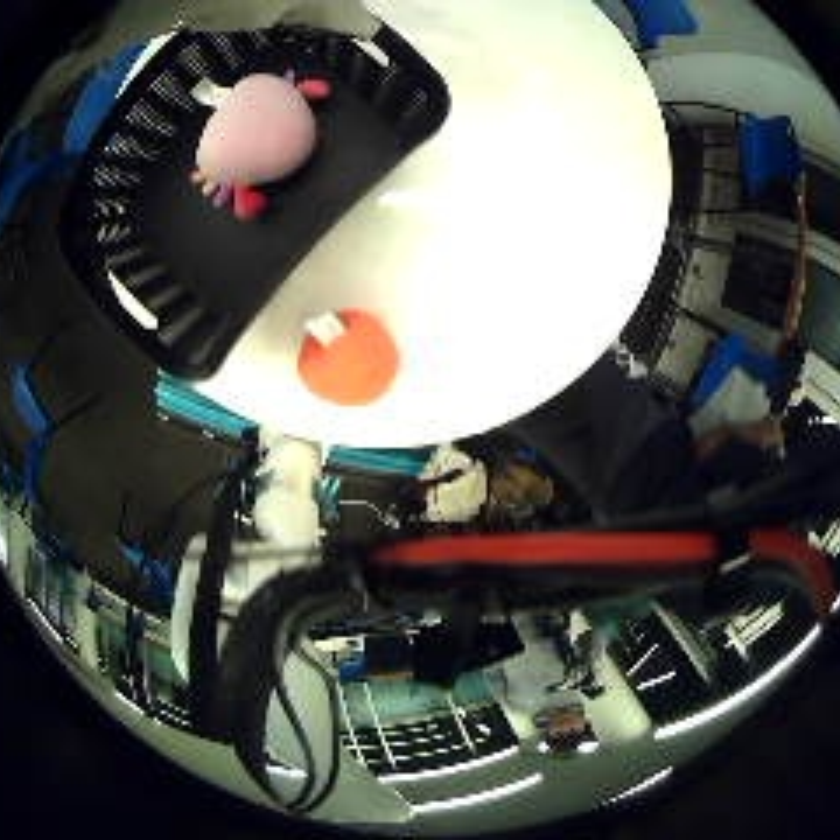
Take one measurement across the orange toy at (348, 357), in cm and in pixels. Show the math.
True span ≈ 11.1 cm
Edges: (299, 357), (397, 357)
Span in the image = 397 − 299 = 98 px
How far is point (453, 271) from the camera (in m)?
0.352
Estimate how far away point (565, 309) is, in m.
0.431
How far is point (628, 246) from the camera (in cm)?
41.0
